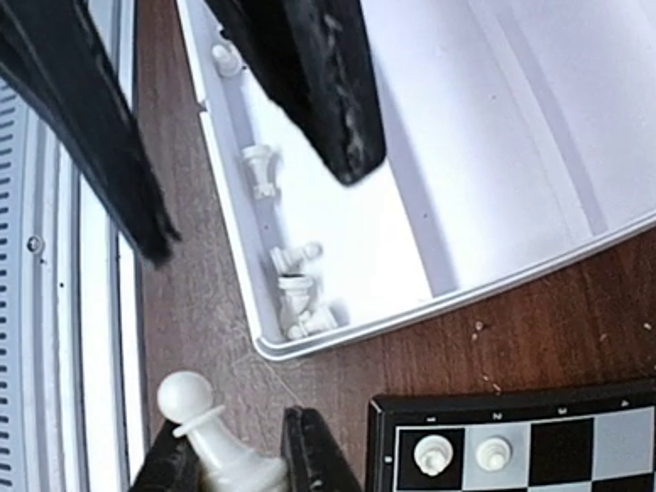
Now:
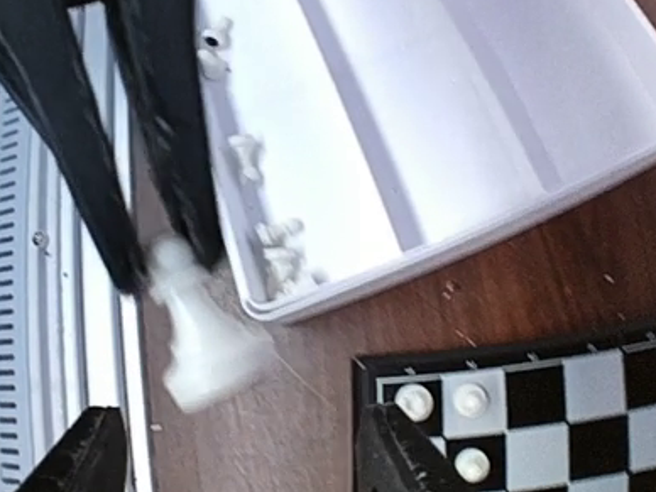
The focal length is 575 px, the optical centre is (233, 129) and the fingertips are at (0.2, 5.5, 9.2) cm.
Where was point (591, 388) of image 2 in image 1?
[619, 444]
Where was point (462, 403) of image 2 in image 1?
[484, 456]
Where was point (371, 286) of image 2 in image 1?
[394, 326]
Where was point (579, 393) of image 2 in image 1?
[606, 448]
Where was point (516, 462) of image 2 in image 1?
out of view
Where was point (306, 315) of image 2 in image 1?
[322, 352]
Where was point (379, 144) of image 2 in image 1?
[410, 161]
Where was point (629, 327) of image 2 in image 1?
out of view
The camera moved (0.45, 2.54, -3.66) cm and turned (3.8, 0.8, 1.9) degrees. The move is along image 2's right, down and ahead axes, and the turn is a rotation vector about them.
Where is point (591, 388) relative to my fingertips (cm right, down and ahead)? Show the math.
Same point in image 1: (619, 444)
Lens distortion: too large to triangulate
Depth: about 22.5 cm
Right of the camera: about 17.6 cm
Down from the camera: about 12.8 cm
Offset = (right, down, depth) - fingertips = (17.6, 12.8, 22.5) - (0.2, 5.5, 9.2) = (17.4, 7.3, 13.3) cm
Between the fingers? no
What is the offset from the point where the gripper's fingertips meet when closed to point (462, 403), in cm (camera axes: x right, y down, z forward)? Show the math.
Same point in image 1: (484, 456)
Lens distortion: too large to triangulate
Depth: about 24.3 cm
Right of the camera: about 11.2 cm
Down from the camera: about 13.3 cm
Offset = (right, down, depth) - fingertips = (11.2, 13.3, 24.3) - (0.2, 5.5, 9.2) = (11.0, 7.8, 15.1) cm
Between the fingers? no
